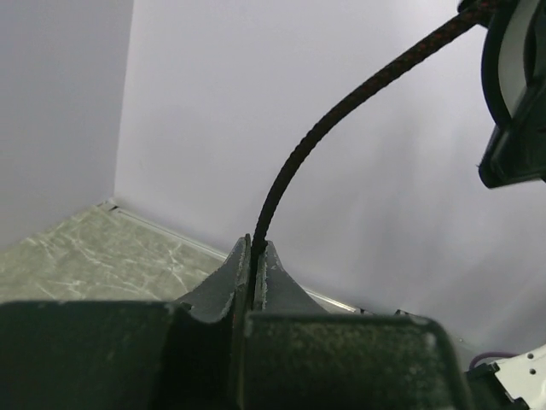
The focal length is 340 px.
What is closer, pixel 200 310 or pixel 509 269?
pixel 200 310

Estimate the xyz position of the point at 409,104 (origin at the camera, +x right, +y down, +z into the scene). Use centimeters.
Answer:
(23.8, -17.8, 57.6)

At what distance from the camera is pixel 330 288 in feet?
2.46

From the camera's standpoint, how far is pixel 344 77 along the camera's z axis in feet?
1.92

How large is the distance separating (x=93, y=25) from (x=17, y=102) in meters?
0.19

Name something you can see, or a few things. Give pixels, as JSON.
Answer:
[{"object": "thin black braided cable", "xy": [342, 102]}]

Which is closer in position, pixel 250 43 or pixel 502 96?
pixel 502 96

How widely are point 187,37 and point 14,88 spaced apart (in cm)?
29.7

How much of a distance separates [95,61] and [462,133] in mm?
661

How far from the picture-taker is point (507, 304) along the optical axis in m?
0.67

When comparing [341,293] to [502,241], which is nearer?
[502,241]

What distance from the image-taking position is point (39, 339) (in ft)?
0.10

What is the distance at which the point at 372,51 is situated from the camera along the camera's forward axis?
55.9cm

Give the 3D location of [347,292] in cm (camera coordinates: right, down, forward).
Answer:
(16.9, 19.0, 74.5)

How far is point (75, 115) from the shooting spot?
0.59 meters

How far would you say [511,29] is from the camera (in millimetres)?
165

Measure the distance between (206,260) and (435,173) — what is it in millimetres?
472

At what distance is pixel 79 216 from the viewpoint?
2.247 feet
